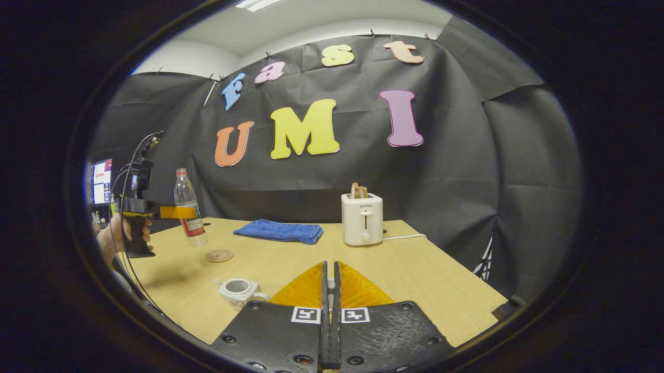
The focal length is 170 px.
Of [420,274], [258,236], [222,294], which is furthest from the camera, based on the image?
[258,236]

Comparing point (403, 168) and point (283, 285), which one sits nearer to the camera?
point (283, 285)

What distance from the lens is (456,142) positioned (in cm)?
51.7

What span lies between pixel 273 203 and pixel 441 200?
2.530 feet

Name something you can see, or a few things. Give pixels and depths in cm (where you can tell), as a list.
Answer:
- round coaster [219,255]: 36.8 cm
- white teapot [237,290]
- folded blue cloth [278,231]: 60.1 cm
- bottle [194,227]: 26.6 cm
- wooden table [430,280]: 24.8 cm
- screen [102,181]

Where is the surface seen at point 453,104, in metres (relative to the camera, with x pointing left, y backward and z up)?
(-0.533, -0.490, 0.433)

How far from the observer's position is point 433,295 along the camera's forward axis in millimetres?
197

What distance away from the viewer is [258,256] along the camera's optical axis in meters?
0.410

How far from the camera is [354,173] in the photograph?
691 mm

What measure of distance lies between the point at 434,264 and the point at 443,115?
64.9 cm

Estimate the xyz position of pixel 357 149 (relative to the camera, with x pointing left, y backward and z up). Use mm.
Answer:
(-99, -674, 195)

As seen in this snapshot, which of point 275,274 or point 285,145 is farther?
point 285,145

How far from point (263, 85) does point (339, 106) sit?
1.940ft

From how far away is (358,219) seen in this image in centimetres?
47.8

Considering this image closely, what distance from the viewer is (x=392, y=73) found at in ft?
1.916

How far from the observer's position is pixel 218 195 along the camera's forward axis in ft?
2.769

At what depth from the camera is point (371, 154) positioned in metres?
0.658

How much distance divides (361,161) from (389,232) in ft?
1.126
